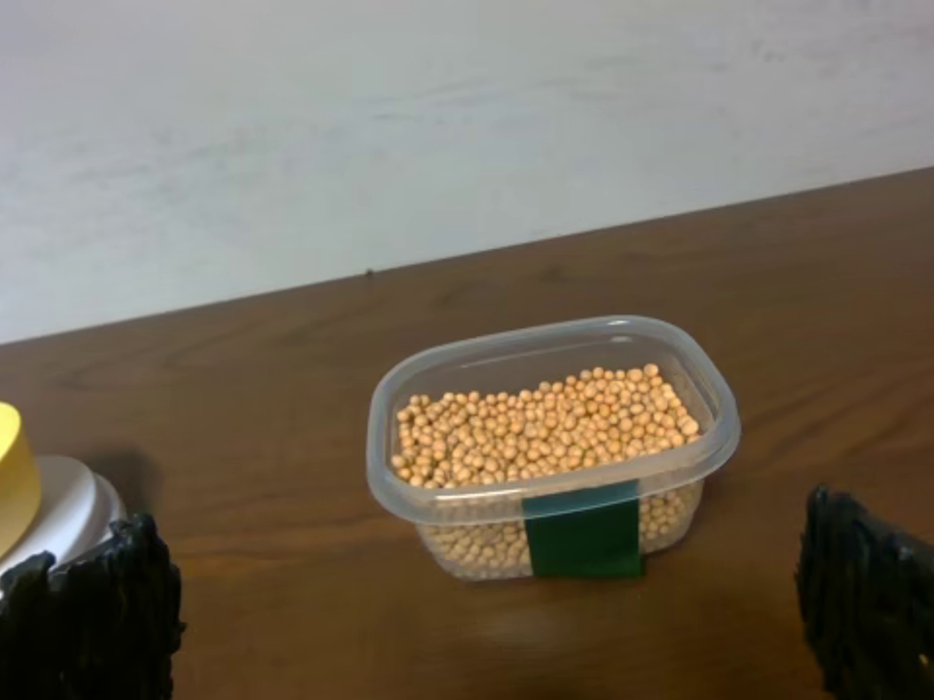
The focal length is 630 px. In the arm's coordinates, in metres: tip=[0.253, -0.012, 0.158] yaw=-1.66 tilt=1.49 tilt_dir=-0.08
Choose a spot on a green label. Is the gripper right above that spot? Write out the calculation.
Green label: at (582, 541)
Where the gripper would land: below the image
Offset right in the image ≈ 0.025 m
Offset up in the image ≈ 0.127 m
Image right, in the arm's axes = (cos(yaw), sin(yaw)) = (cos(-1.66), sin(-1.66)) = (-0.089, -0.996)
Image up, in the arm's axes = (-sin(yaw), cos(yaw)) = (0.996, -0.089)
Move = offset right × image right + offset up × image up = 0.025 × (-0.089, -0.996) + 0.127 × (0.996, -0.089) = (0.124, -0.036) m
Target = tip + move = (0.253, -0.012) + (0.124, -0.036) = (0.377, -0.048) m
Length of the move = √(0.124² + (-0.036)²) = 0.129 m
Lined up (within 0.02 m)? 0.129 ≥ 0.02, so no
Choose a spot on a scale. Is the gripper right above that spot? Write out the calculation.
Scale: at (80, 504)
Where the gripper would land: below the image
Offset right in the image ≈ -0.230 m
Offset up in the image ≈ 0.180 m
Image right, in the arm's axes = (cos(yaw), sin(yaw)) = (cos(-1.66), sin(-1.66)) = (-0.089, -0.996)
Image up, in the arm's axes = (-sin(yaw), cos(yaw)) = (0.996, -0.089)
Move = offset right × image right + offset up × image up = -0.230 × (-0.089, -0.996) + 0.180 × (0.996, -0.089) = (0.200, 0.213) m
Target = tip + move = (0.253, -0.012) + (0.200, 0.213) = (0.453, 0.201) m
Length of the move = √(0.200² + 0.213²) = 0.292 m
Lined up (within 0.02 m)? 0.292 ≥ 0.02, so no
